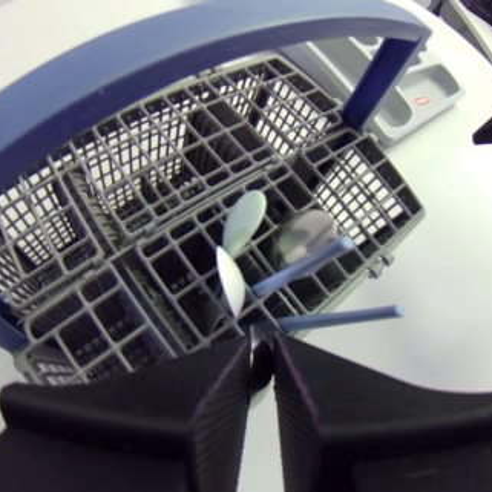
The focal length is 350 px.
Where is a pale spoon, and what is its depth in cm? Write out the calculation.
Pixel: (241, 230)
Endpoints: (224, 248), (261, 192)
Span in the image = sqrt((261 - 224)**2 + (248 - 192)**2) = 67 px
Real span ~ 2.6 cm
Depth = focal length * real span / span in the image = 350 * 2.6 / 67 = 13.6 cm
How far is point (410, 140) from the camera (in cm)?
41.0
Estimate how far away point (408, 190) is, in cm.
19.7
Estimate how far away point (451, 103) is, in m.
0.442
